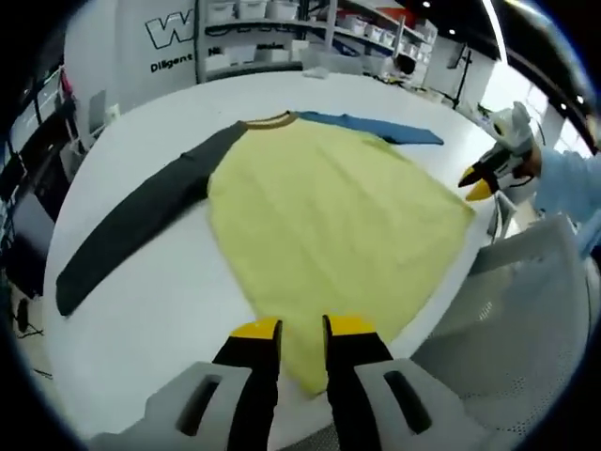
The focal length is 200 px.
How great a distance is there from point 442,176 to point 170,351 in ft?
1.63

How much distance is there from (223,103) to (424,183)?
1.796ft

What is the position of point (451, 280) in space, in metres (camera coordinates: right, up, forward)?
(0.175, -0.066, 0.183)

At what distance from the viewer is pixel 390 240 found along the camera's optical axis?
0.21 metres

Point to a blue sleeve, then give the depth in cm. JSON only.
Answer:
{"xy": [386, 127], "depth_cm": 43.3}

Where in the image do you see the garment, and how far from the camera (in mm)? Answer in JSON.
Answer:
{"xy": [329, 225], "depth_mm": 215}

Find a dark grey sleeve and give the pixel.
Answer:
(131, 225)

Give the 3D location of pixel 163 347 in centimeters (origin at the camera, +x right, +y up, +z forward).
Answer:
(-12.2, -10.7, 11.7)

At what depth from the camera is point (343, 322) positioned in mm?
89

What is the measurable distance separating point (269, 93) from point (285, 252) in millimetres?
578

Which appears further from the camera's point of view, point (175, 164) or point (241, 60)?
point (241, 60)

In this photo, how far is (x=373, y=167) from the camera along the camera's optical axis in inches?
11.74

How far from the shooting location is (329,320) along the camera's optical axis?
0.302ft

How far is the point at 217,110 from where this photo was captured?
1.408 ft

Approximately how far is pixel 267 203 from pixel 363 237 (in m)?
0.12

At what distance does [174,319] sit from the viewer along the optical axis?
0.14 m

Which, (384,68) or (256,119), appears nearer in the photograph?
(256,119)

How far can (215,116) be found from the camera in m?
0.40

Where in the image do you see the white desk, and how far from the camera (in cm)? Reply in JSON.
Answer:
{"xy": [161, 311], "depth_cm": 13.7}

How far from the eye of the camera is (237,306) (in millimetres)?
154

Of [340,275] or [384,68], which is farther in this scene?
[384,68]
